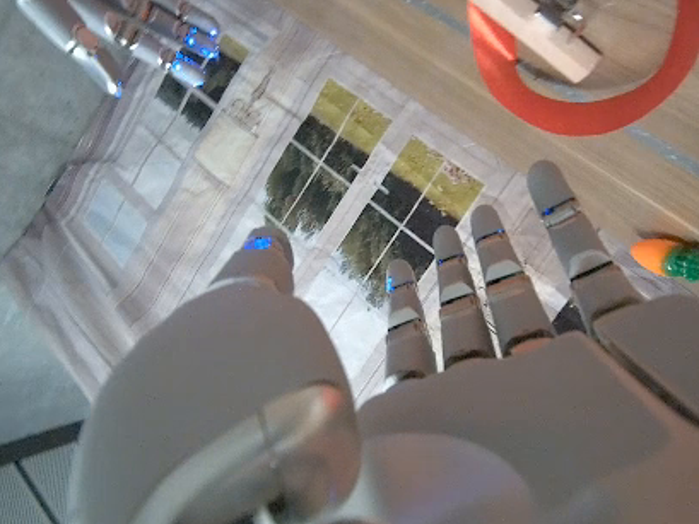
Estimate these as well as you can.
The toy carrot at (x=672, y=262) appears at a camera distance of 39 cm.
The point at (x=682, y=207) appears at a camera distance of 33 cm.
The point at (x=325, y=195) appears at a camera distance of 68 cm.
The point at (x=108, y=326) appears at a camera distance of 84 cm.
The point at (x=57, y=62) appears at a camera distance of 88 cm.
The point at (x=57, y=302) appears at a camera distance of 91 cm.
